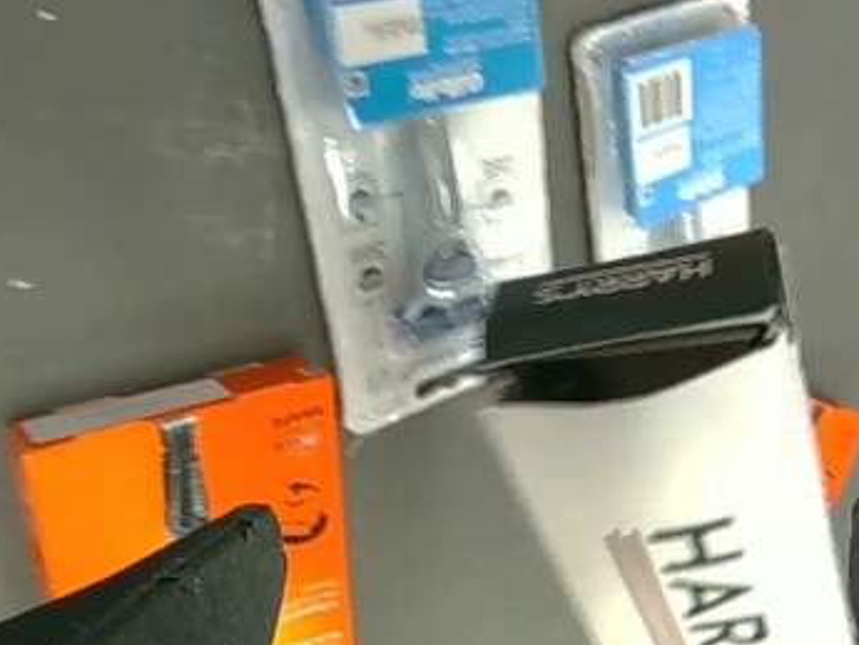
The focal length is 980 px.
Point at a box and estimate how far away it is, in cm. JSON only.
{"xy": [646, 422], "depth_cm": 16.8}
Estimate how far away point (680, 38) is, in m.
0.403
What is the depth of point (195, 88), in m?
0.297
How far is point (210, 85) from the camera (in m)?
0.299
